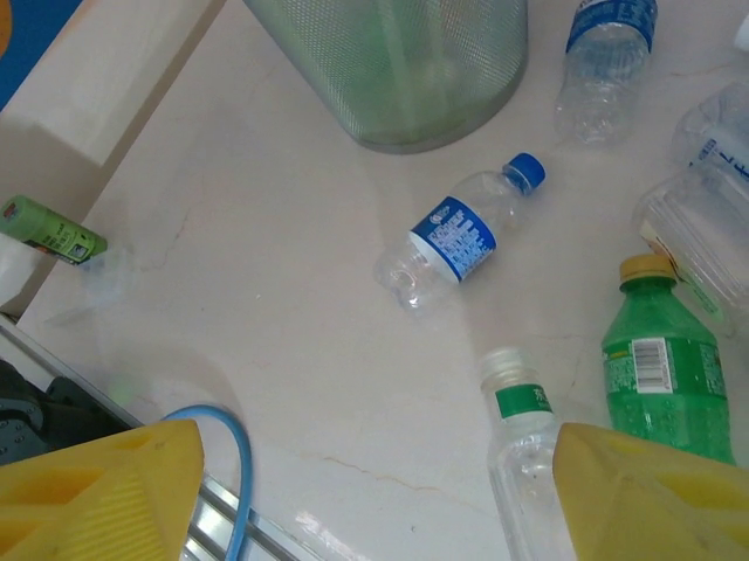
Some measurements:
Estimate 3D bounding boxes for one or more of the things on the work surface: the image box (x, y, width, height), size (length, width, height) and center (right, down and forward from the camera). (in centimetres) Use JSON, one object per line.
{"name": "clear plastic bottle", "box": [374, 153, 171, 157], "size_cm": [15.4, 5.2, 5.8], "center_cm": [7.6, -3.6, 36.7]}

